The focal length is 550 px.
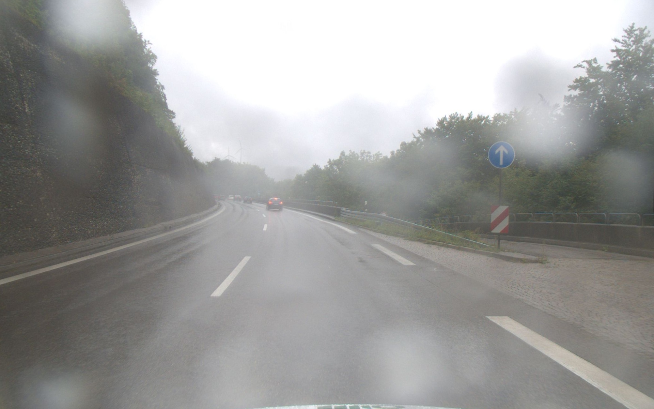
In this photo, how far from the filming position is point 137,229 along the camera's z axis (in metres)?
23.8

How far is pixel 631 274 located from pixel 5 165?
1491 centimetres

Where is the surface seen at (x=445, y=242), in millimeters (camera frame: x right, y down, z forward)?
(3856, 1356, 18756)

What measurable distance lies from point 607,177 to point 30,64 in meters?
24.5

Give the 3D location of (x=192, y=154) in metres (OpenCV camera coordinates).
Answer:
(-13.40, -4.28, 52.79)

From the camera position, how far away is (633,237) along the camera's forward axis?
1909 cm

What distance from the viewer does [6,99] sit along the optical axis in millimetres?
14686

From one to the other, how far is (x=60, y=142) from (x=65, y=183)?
1536mm

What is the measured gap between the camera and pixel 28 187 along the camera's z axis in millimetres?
14632

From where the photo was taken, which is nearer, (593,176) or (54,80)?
(54,80)

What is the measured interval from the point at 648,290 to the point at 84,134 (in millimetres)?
18621

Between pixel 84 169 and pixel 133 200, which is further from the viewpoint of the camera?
pixel 133 200

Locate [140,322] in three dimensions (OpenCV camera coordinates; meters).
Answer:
(-2.35, 1.42, 6.75)

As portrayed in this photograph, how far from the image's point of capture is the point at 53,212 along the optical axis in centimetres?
1575

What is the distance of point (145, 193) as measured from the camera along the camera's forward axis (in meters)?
26.8

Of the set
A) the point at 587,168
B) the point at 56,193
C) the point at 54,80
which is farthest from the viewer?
the point at 587,168

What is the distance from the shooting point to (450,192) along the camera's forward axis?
16.2m

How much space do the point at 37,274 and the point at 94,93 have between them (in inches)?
541

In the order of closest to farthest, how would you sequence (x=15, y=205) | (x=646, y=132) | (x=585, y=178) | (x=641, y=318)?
(x=641, y=318)
(x=15, y=205)
(x=646, y=132)
(x=585, y=178)

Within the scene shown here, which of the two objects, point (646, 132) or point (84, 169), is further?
point (646, 132)

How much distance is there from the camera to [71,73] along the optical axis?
20.8 metres

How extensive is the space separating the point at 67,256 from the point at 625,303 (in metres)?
12.6

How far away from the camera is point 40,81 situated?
17520mm
